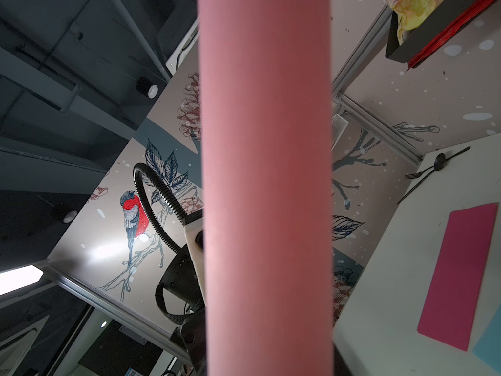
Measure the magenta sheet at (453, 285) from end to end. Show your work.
Actual span ≈ 29.4 cm
Edge pixels: (441, 342), (470, 208)
Span in pixels = √((470 - 441)² + (342 - 208)²) = 137 px
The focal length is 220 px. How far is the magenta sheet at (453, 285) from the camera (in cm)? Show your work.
Distance from the camera = focal length · actual span / span in pixels = 220 · 29.4 / 137 = 47.2 cm
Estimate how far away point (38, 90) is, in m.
1.798
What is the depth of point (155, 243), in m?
0.795
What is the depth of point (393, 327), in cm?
54.8
